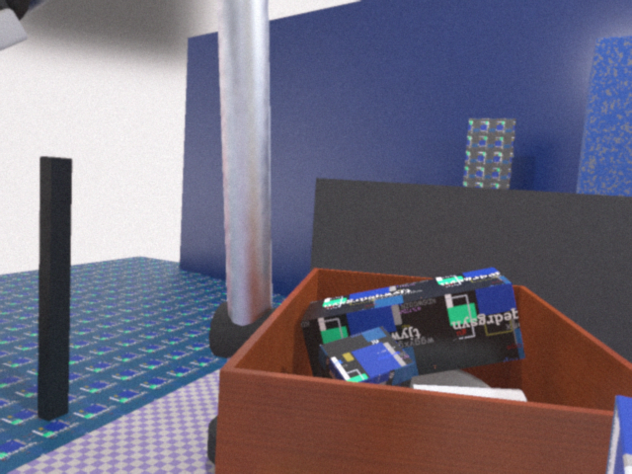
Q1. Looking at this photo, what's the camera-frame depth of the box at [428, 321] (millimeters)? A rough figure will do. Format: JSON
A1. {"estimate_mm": 486}

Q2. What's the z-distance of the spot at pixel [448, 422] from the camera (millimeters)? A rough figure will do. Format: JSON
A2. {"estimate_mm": 277}

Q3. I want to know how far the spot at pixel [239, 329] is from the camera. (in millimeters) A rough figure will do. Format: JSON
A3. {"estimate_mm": 486}

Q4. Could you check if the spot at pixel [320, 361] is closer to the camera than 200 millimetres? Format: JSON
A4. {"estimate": false}

